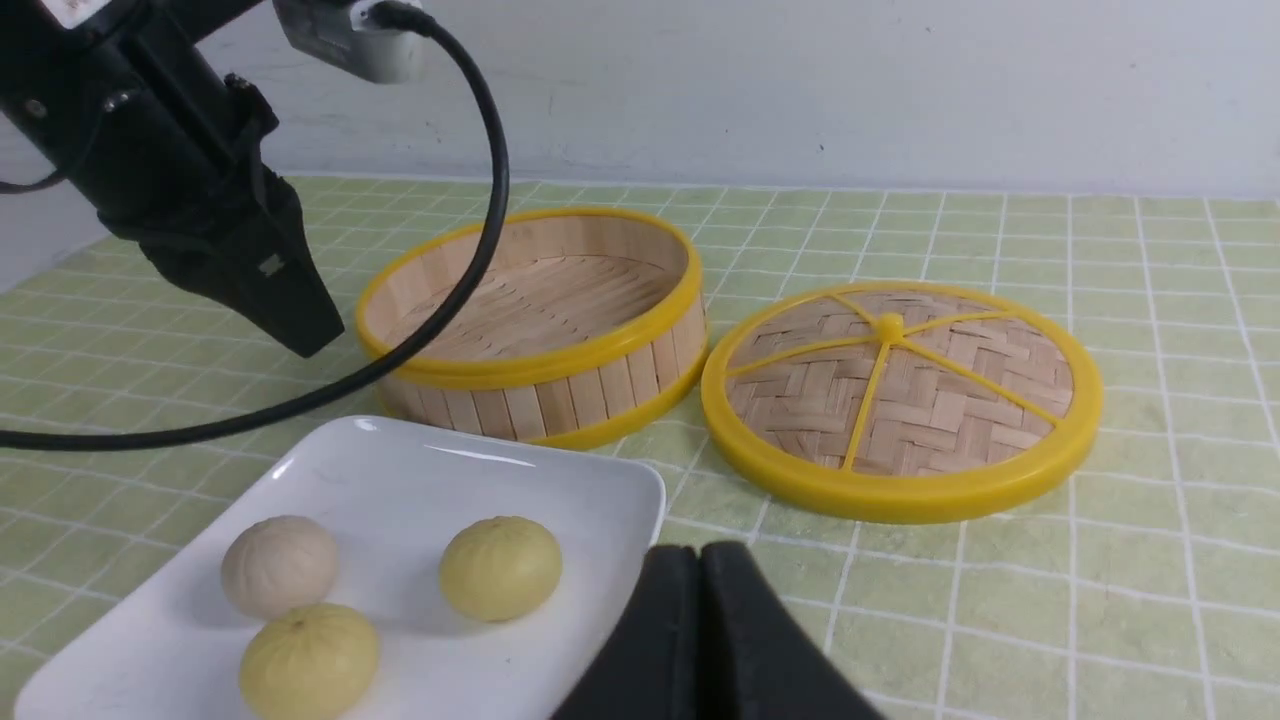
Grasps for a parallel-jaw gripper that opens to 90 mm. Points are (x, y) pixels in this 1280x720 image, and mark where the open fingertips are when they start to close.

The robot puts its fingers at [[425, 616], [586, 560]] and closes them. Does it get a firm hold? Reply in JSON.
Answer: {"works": true}

